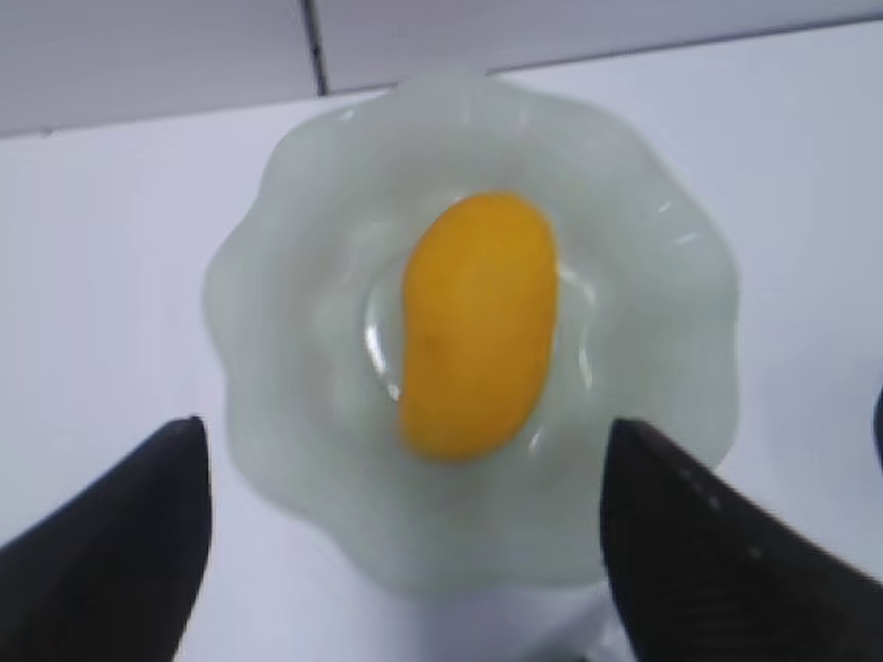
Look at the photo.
1. Is the ruffled pale-green plate at (308,236) further left than the gripper is? Return a boolean.
True
2. How far to the left or right of where the gripper is pointing is the mango at (481,325)? Use a full sentence.
To be in line with the mango at (481,325), the fingertips should slide 3.4 centimeters to the right.
3. What is the projected distance from the fingertips to the ruffled pale-green plate at (308,236) along the approach direction? Use a full sentence.
The gripper's remaining advance to be level with the ruffled pale-green plate at (308,236) is 21.2 centimeters.
4. Please estimate how far the mango at (481,325) lies ahead of the gripper tips along its pointing axis. Use a full sentence.
Along where the gripper points, the separation between its tips and the mango at (481,325) is 17.7 centimeters.
